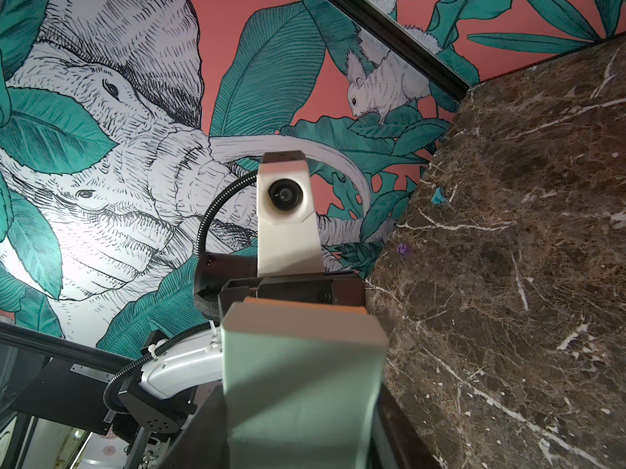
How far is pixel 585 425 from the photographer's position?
0.287 meters

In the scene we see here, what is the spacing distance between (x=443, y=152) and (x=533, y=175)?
0.753 ft

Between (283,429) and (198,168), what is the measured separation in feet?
2.032

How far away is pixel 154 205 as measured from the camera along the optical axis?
0.610 metres

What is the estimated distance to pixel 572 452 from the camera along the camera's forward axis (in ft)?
0.940

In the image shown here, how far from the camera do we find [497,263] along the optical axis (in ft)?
1.425

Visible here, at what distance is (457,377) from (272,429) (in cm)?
43.1

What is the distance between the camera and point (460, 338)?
1.433 feet

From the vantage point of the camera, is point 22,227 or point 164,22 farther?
point 22,227

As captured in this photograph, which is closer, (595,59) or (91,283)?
(595,59)

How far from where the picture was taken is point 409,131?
689 mm

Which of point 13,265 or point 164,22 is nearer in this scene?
point 164,22

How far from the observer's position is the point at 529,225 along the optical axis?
0.413 metres

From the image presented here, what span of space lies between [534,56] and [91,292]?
1074mm

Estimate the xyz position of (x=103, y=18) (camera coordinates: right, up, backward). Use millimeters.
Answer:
(-415, 397, -500)

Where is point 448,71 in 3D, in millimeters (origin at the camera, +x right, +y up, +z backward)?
(315, 358, -657)

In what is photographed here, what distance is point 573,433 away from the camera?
0.292m
